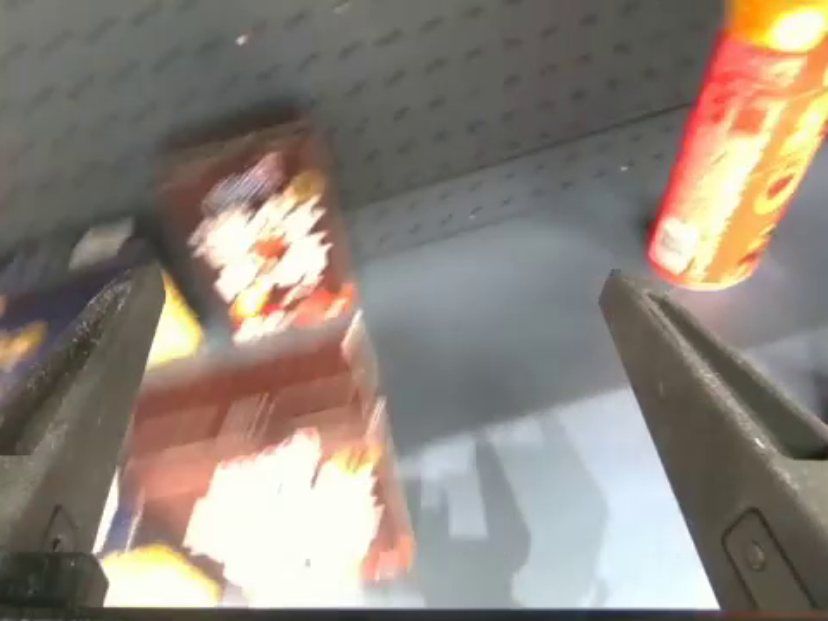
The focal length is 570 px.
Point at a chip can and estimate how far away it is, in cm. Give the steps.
Location: (735, 147)
Edge pixels: (699, 97), (812, 159)
Size in pixels = sqrt((812 - 699)**2 + (159 - 97)**2) = 129 px
True size ~ 6.8 cm
Depth = focal length * true size / size in pixels = 570 * 6.8 / 129 = 30.0 cm
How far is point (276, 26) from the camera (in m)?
0.31
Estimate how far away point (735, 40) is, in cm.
27.2
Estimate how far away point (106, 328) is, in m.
0.09
